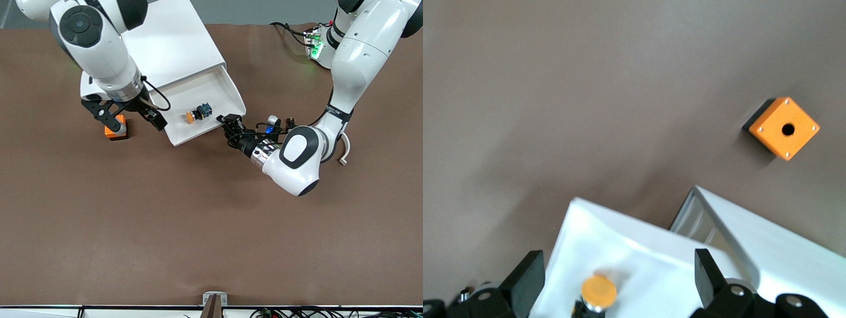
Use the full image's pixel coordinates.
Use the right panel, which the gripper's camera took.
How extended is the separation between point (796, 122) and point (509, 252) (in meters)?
0.603

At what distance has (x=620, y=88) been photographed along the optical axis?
0.466 metres

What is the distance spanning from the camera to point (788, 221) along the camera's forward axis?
0.514m

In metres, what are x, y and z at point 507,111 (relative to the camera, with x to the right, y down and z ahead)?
(-0.242, -0.091, 0.478)

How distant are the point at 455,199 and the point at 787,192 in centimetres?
67.0

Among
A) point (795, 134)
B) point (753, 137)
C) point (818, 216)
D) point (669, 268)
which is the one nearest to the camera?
point (669, 268)

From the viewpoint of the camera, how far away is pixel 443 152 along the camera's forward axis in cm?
49.8

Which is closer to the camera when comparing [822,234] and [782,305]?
[782,305]

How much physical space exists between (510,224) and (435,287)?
0.790 ft

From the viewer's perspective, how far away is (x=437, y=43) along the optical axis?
0.455 metres

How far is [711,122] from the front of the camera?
47.5 cm

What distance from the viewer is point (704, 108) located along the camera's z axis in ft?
1.541

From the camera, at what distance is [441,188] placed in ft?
1.687

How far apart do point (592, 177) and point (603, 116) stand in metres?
0.119

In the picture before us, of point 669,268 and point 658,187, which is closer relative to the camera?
point 669,268

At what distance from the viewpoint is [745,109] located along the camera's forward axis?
0.468 meters

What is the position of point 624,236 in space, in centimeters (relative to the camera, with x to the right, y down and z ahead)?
(-1.0, 6.7, 22.2)
